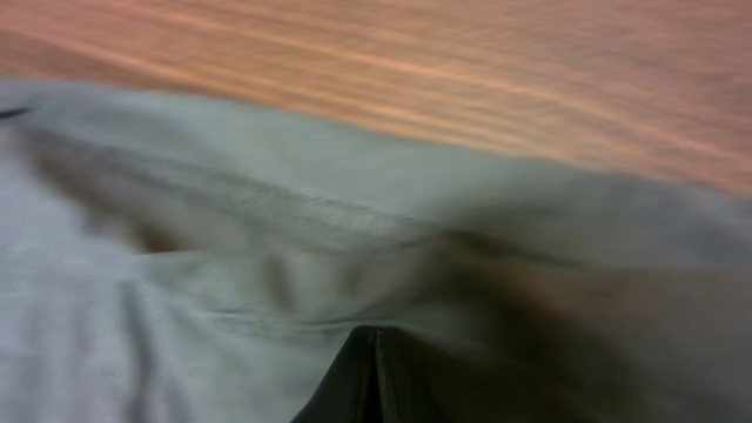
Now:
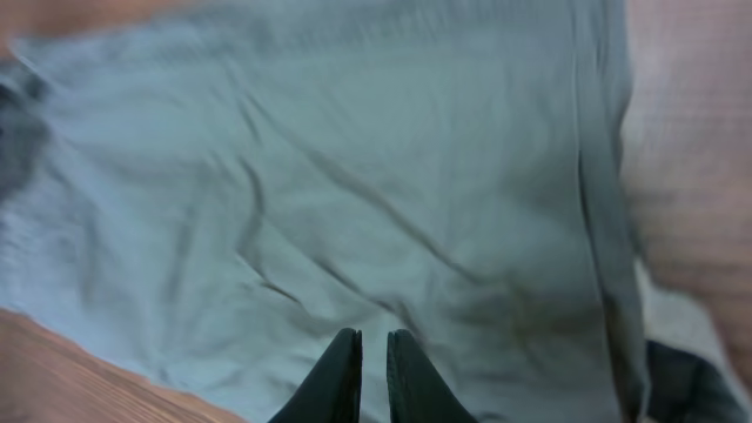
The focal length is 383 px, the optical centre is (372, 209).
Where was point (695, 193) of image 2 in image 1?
out of view
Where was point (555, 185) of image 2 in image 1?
out of view
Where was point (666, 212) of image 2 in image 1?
out of view
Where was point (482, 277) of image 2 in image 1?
out of view
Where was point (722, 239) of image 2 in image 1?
out of view
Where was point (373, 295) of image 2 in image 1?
out of view
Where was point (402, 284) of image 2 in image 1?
out of view
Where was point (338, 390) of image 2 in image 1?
on the gripper
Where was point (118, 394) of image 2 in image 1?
out of view
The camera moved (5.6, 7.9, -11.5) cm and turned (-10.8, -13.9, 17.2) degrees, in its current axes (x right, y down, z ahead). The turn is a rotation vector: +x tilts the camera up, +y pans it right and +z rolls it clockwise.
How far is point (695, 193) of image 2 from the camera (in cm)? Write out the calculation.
In image 1: out of view, so can't triangulate
Estimated depth ~ 14.9 cm
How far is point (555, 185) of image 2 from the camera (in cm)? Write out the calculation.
In image 1: out of view, so can't triangulate
Estimated depth ~ 17.1 cm
